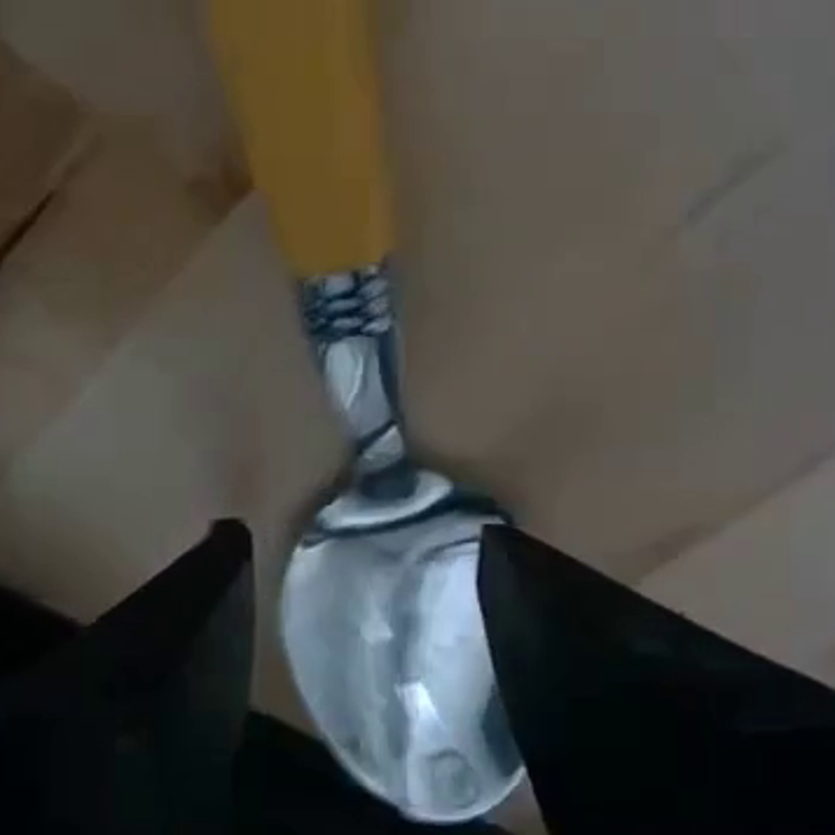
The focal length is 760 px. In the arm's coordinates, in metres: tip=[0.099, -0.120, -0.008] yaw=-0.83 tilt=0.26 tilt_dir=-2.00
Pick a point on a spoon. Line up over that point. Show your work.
Spoon: at (396, 644)
Going straight down, the gripper lands at: (369, 522)
Gap right in the picture ≈ 0.004 m
Gap up in the picture ≈ -0.017 m
Picture right, in the arm's axes = (cos(yaw), sin(yaw)) = (cos(-0.83), sin(-0.83)) = (0.675, -0.738)
Picture up, in the arm's axes = (-sin(yaw), cos(yaw)) = (0.738, 0.675)
Move = gap right * picture right + gap up * picture up = 0.004 * (0.675, -0.738) + (-0.017) * (0.738, 0.675) = (-0.010, -0.014) m
Target = tip + move = (0.099, -0.120) + (-0.010, -0.014) = (0.089, -0.134) m
Length of the move = sqrt((-0.010)^2 + (-0.014)^2) = 0.017 m
Lined up to begin with (within 0.02 m)? 0.017 < 0.02, so yes
